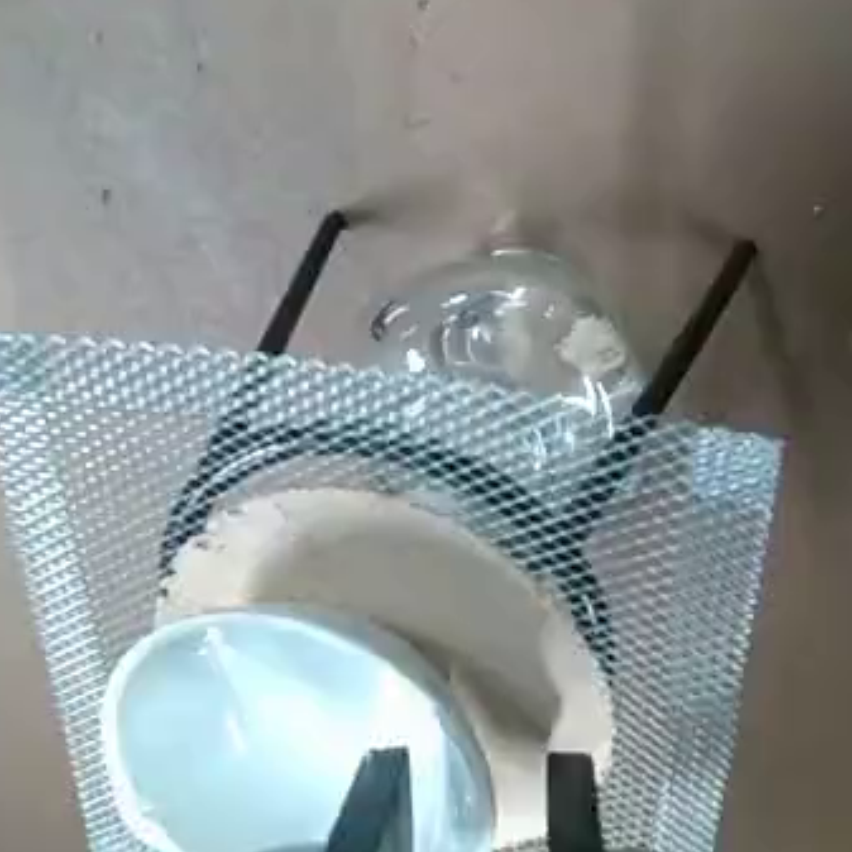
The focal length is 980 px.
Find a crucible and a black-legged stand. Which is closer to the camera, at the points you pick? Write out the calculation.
Crucible: pixel (276, 744), depth ≈ 16.4 cm
Black-legged stand: pixel (693, 327), depth ≈ 21.2 cm
Comparison: 16.4 < 21.2
Answer: crucible
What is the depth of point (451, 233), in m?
0.26
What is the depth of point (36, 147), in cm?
27.5
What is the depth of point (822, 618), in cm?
30.2
